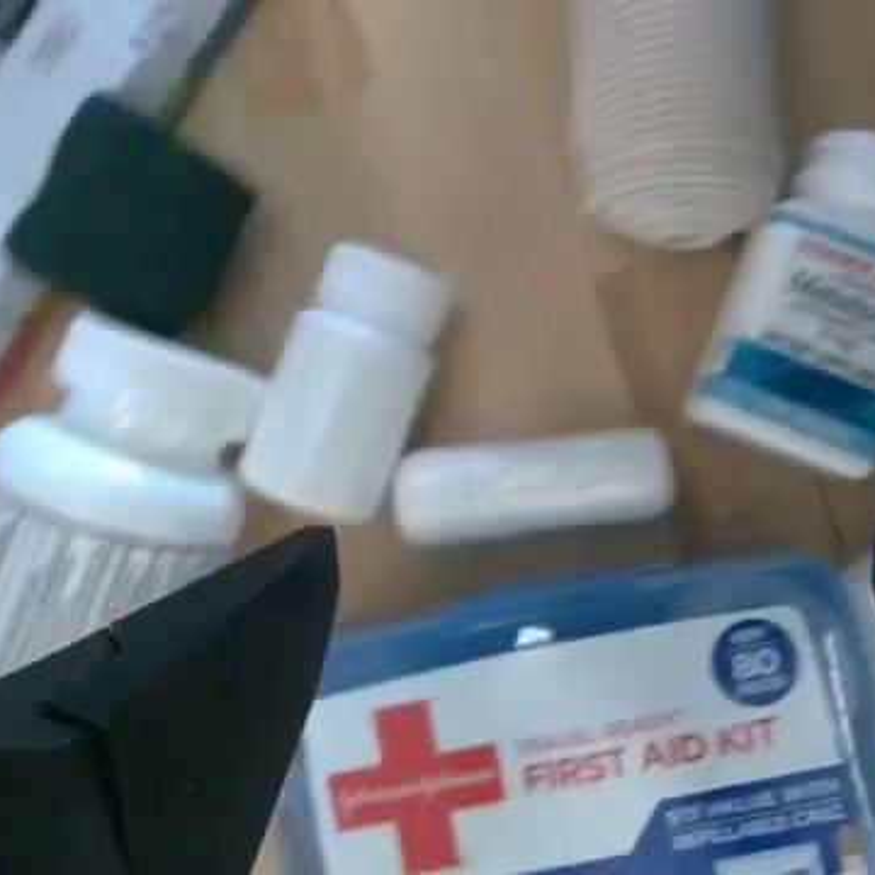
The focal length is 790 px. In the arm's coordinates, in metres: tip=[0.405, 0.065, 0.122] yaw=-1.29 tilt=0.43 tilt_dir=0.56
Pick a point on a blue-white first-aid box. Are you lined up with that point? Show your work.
Blue-white first-aid box: pixel (606, 754)
Going straight down, the gripper lands at: (642, 527)
Gap right in the image ≈ -0.009 m
Gap up in the image ≈ -0.055 m
Image right, in the arm's axes = (cos(yaw), sin(yaw)) = (cos(-1.29), sin(-1.29)) = (0.277, -0.961)
Image up, in the arm's axes = (-sin(yaw), cos(yaw)) = (0.961, 0.277)
Move = gap right × image right + gap up × image up = -0.009 × (0.277, -0.961) + (-0.055) × (0.961, 0.277) = (-0.055, -0.007) m
Target = tip + move = (0.405, 0.065) + (-0.055, -0.007) = (0.350, 0.058) m
Length of the move = √((-0.055)² + (-0.007)²) = 0.055 m
Lined up (within 0.02 m)? 0.055 ≥ 0.02, so no
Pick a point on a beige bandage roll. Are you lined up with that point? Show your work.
Beige bandage roll: pixel (679, 122)
Going straight down, the gripper lands at: (642, 527)
Gap right in the image ≈ 0.010 m
Gap up in the image ≈ 0.102 m
Image right, in the arm's axes = (cos(yaw), sin(yaw)) = (cos(-1.29), sin(-1.29)) = (0.277, -0.961)
Image up, in the arm's axes = (-sin(yaw), cos(yaw)) = (0.961, 0.277)
Move = gap right × image right + gap up × image up = 0.010 × (0.277, -0.961) + 0.102 × (0.961, 0.277) = (0.101, 0.019) m
Target = tip + move = (0.405, 0.065) + (0.101, 0.019) = (0.506, 0.084) m
Length of the move = √(0.101² + 0.019²) = 0.103 m
Lined up (within 0.02 m)? 0.103 ≥ 0.02, so no
